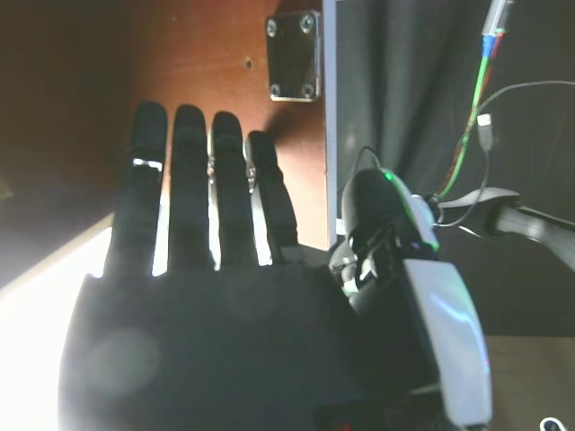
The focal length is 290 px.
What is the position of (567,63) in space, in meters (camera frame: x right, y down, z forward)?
(0.642, -0.389, 0.609)

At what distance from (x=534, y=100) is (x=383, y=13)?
41.8 centimetres

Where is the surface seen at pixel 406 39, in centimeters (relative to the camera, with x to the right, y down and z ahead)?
(27.4, -44.6, 64.5)

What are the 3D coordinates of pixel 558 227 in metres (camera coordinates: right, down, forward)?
(0.430, -0.006, 0.434)

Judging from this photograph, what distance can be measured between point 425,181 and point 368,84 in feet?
1.01

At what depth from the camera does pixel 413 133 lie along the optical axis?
74.3 cm

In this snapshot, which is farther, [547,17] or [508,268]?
[508,268]

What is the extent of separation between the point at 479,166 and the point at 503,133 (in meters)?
0.10

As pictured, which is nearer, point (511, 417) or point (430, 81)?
point (430, 81)

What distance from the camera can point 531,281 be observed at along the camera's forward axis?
885 millimetres

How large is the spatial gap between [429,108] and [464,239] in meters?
0.41

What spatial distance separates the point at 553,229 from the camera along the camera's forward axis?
1.439 feet

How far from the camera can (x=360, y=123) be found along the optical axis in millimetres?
752

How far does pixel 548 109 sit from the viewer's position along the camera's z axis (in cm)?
65.7

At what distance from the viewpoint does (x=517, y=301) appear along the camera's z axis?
3.037 feet

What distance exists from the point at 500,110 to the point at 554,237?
1.313 ft

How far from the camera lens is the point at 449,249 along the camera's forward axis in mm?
875

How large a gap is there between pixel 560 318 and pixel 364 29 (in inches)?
44.08

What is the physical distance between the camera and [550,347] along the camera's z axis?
0.99 m

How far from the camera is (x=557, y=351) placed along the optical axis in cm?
98.2
